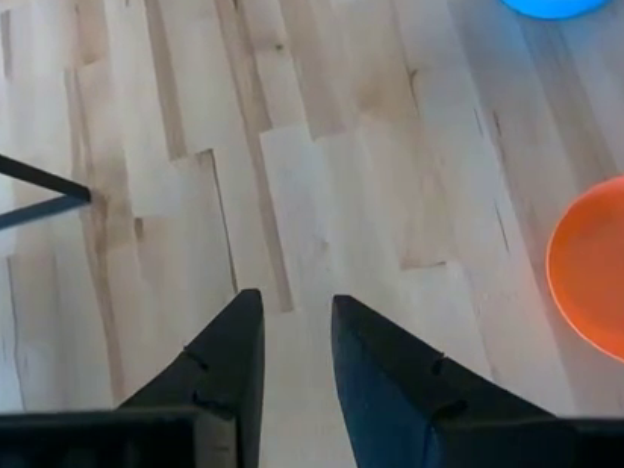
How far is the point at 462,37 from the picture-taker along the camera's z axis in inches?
16.04

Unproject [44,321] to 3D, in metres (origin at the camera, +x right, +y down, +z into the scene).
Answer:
(-0.252, 0.083, 0.436)

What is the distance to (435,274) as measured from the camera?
38.3 centimetres

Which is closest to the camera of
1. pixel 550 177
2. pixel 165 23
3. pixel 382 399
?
pixel 382 399

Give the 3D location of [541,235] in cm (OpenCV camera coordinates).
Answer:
(16.5, 0.1, 37.5)

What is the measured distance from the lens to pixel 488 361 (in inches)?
14.47

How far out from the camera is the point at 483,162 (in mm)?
389

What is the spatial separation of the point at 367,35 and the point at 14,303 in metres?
0.410

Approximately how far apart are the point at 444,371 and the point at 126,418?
5.0 centimetres

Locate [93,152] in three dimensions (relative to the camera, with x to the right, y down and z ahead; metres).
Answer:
(-0.213, -0.080, 0.455)

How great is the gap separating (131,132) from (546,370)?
396mm

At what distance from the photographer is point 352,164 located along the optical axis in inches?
16.05

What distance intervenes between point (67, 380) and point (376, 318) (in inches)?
16.60

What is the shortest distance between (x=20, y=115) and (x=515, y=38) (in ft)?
1.543

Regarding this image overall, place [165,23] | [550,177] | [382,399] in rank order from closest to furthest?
[382,399], [550,177], [165,23]

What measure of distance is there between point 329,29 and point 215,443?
0.433 metres

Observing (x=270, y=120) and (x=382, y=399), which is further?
(x=270, y=120)

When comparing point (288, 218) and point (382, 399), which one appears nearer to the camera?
point (382, 399)

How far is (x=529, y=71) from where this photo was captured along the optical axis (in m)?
0.394

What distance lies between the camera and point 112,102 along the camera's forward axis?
46.0 cm

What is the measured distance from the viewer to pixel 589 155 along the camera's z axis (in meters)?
0.377

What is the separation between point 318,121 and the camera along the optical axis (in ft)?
1.373
